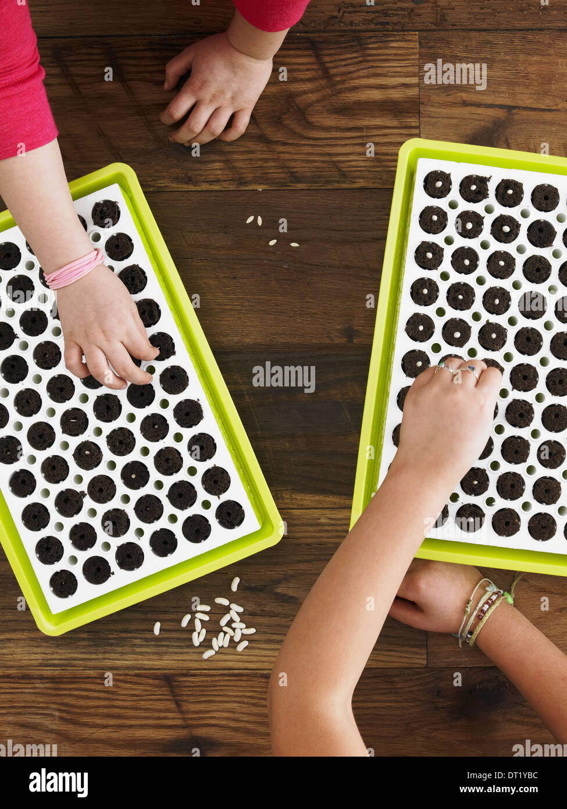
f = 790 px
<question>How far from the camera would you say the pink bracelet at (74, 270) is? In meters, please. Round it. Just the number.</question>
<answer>0.67</answer>
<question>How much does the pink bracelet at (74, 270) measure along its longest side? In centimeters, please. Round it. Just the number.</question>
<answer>5</answer>
